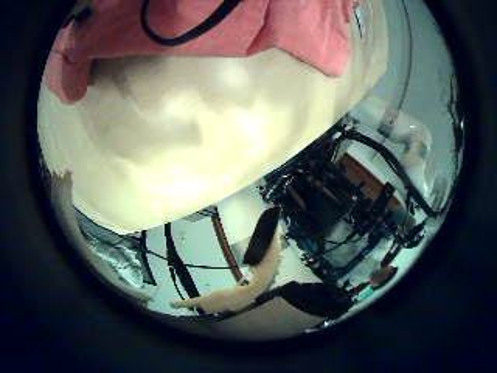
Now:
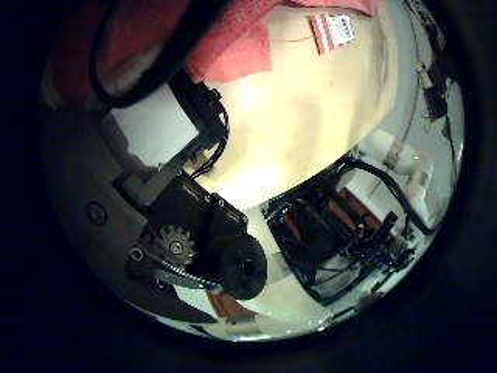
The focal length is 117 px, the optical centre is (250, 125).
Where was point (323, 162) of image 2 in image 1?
[312, 135]
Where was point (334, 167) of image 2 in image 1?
[328, 136]
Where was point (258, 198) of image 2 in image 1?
[248, 178]
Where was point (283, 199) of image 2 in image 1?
[280, 173]
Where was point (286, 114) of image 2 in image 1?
[251, 101]
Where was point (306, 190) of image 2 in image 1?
[301, 162]
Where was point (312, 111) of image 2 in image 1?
[282, 91]
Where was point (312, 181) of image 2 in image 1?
[306, 152]
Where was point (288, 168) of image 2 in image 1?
[269, 149]
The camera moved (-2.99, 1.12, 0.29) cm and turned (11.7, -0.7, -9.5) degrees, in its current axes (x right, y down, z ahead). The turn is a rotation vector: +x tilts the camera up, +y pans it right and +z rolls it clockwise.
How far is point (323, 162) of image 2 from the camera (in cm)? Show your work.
In image 1: (312, 135)
Lens distortion: too large to triangulate
Depth ~ 17.9 cm
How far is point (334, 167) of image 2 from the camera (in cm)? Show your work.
In image 1: (328, 136)
Lens distortion: too large to triangulate
Depth ~ 31.7 cm
